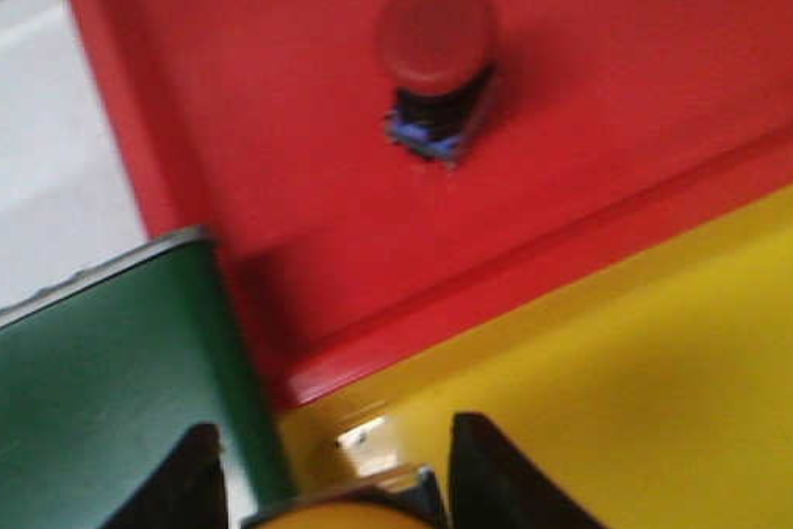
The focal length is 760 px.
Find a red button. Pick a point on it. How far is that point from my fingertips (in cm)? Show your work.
Where the fingertips would meet: at (344, 478), depth ≈ 11.7 cm
Red button: at (437, 32), depth ≈ 23.6 cm
Ahead = object depth − fingertip depth = 23.6 − 11.7 = 11.9 cm
Right of the fingertips ≈ 2.9 cm
Down from the fingertips ≈ -10.5 cm
Total distance = √(ahead² + right² + down²) = √(11.9² + 2.9² + (-10.5)²) = 16.1 cm
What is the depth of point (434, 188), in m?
0.298
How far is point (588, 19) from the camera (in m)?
0.306
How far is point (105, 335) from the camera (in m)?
0.239
